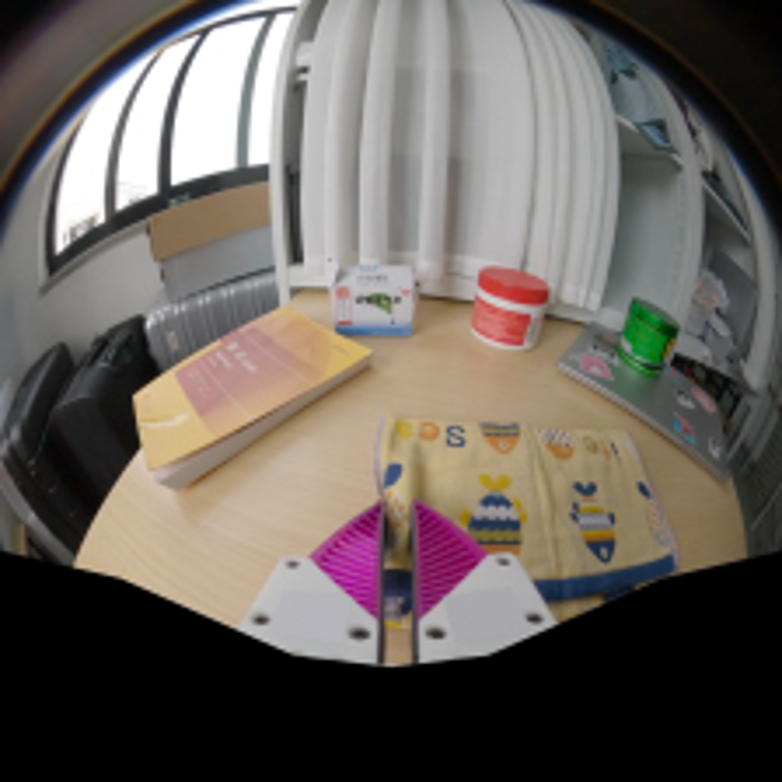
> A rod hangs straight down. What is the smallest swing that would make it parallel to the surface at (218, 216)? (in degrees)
1
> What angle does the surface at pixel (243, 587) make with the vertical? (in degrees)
90
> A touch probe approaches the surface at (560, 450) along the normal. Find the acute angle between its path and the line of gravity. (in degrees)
1
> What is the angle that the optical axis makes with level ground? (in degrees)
38
